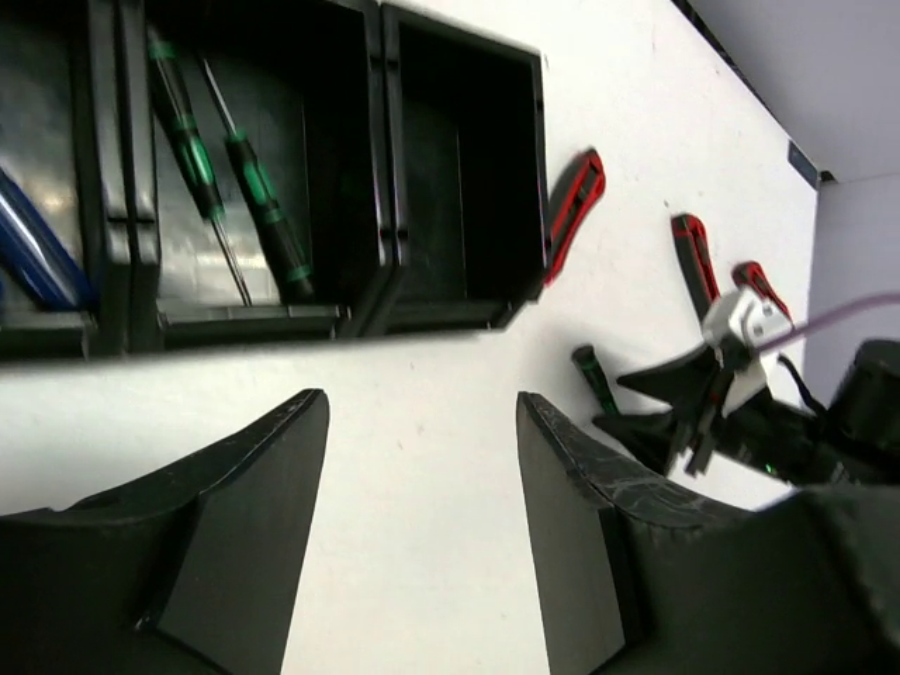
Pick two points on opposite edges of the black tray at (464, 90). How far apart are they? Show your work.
Physical span ≈ 17.8 cm
Edges: (455, 328), (470, 32)
Span in pixels = sqrt((470 - 455)^2 + (328 - 32)^2) = 296 px
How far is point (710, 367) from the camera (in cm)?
42.5
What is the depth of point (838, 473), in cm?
37.4
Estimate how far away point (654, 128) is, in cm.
56.5
